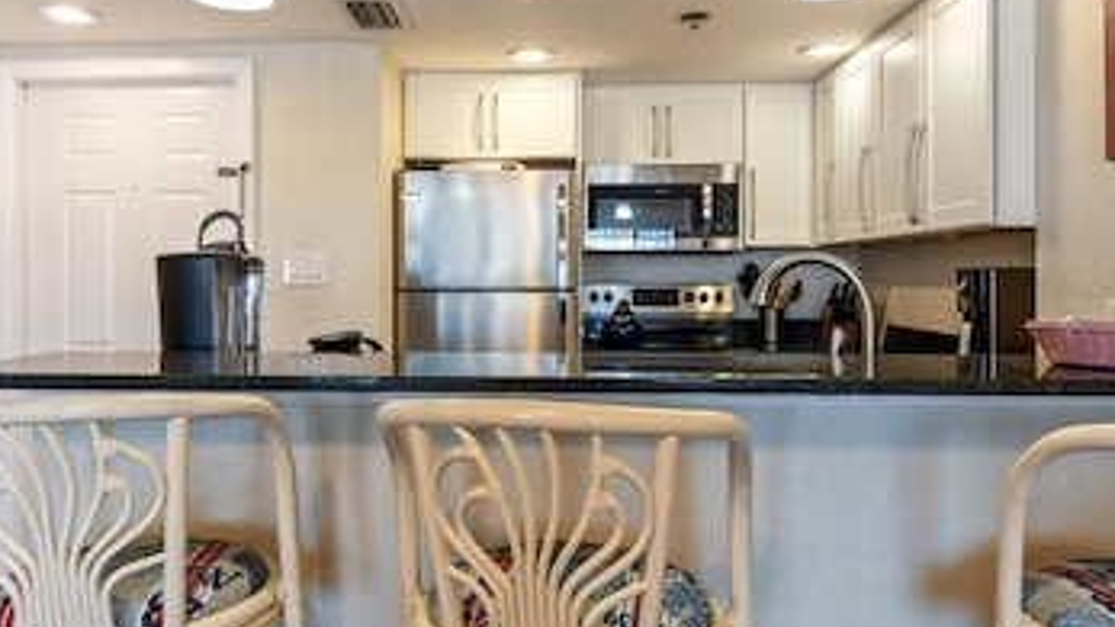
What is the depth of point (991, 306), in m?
2.346
